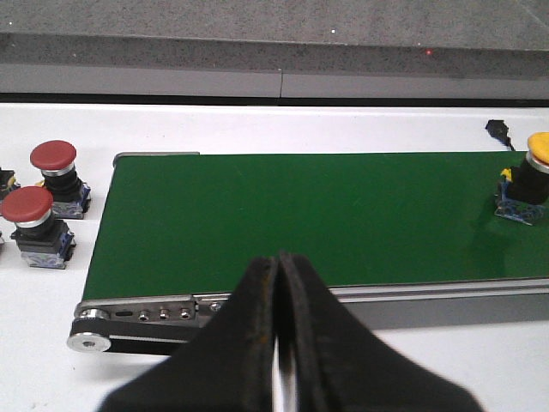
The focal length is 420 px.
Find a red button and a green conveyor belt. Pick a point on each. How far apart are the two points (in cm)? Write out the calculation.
Red button: pixel (54, 154), depth ≈ 37.9 cm
Green conveyor belt: pixel (378, 218), depth ≈ 36.3 cm
Gap across the image ≈ 29.2 cm
Depth gap = 37.9 - 36.3 = 1.6 cm
Distance = √(gap across the image² + depth gap²) = √(29.2² + 1.6²) = 29.2 cm
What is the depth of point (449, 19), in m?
0.597
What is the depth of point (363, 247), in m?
0.340
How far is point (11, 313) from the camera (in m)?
0.349
